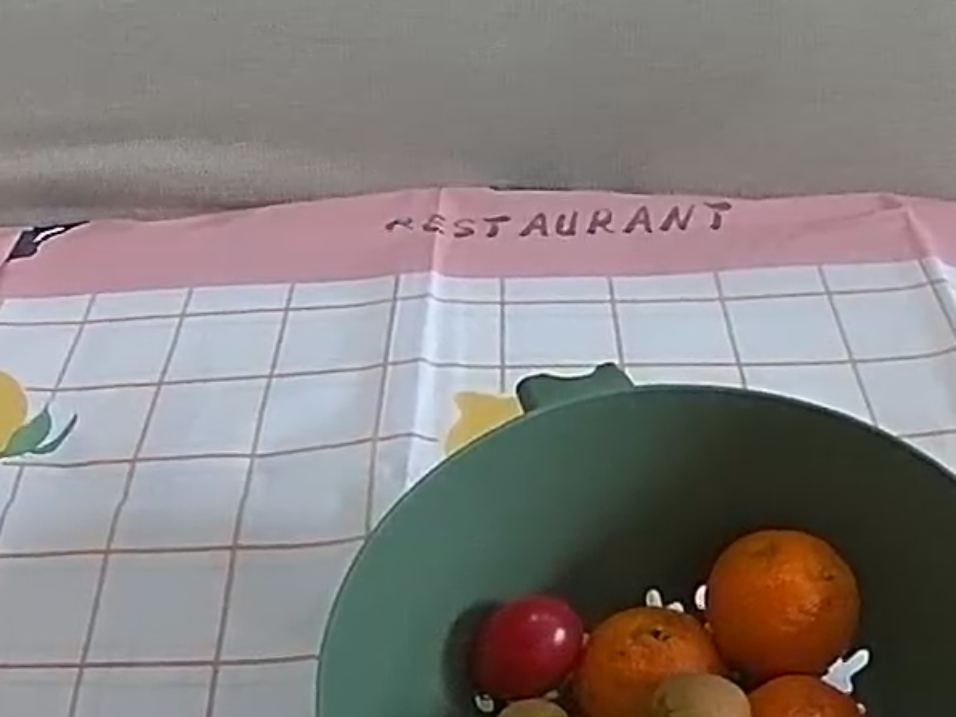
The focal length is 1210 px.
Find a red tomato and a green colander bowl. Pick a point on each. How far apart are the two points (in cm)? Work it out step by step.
Red tomato: pixel (530, 642), depth ≈ 35.3 cm
Green colander bowl: pixel (618, 490), depth ≈ 36.8 cm
Difference across the image ≈ 5.2 cm
Depth difference = 36.8 − 35.3 = 1.5 cm
Straight-line distance = √(difference across the image² + depth difference²) = √(5.2² + 1.5²) = 5.4 cm
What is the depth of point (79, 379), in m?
0.486
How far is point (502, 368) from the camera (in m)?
0.490
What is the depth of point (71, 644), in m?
0.389
